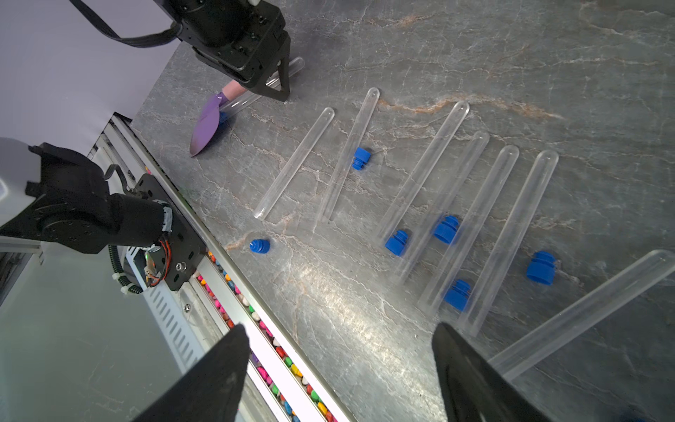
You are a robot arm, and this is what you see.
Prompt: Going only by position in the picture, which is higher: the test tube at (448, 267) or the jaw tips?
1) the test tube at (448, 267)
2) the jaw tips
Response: 1

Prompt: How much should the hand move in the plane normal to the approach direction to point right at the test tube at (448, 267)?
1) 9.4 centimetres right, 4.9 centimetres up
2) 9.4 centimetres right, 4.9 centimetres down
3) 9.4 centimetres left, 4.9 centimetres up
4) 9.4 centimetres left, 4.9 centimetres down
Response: 2

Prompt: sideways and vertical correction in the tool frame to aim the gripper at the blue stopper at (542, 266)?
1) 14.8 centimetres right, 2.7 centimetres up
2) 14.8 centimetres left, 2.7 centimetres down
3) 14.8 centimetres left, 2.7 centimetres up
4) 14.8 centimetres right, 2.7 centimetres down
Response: 4

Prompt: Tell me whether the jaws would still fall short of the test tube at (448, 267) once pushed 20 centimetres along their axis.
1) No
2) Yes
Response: 1

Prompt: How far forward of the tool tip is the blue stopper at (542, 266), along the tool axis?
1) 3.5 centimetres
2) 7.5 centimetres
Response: 2

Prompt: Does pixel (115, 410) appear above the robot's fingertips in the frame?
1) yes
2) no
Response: 2

